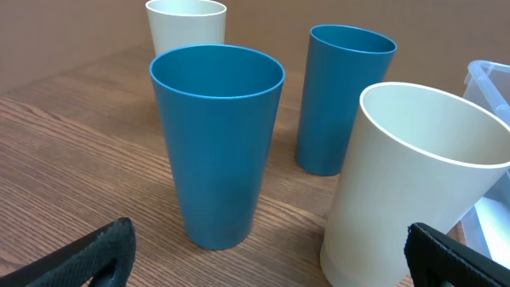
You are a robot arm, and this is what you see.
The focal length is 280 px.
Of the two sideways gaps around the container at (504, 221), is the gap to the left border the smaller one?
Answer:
No
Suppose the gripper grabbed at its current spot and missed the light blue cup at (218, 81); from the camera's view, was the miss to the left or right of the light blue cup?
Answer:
Right
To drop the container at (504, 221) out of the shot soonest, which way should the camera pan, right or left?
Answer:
Left
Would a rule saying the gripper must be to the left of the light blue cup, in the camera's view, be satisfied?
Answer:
No
